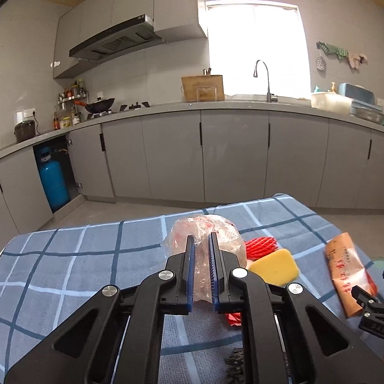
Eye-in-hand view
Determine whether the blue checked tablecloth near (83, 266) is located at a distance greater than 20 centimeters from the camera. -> Yes
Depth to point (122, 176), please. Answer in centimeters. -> 143.4 centimeters
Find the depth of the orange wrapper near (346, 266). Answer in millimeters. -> 206 millimeters
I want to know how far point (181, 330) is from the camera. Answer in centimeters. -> 18.8 centimeters
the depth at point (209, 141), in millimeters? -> 1141 millimeters
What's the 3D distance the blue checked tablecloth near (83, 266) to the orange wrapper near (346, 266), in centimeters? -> 48.8 centimeters
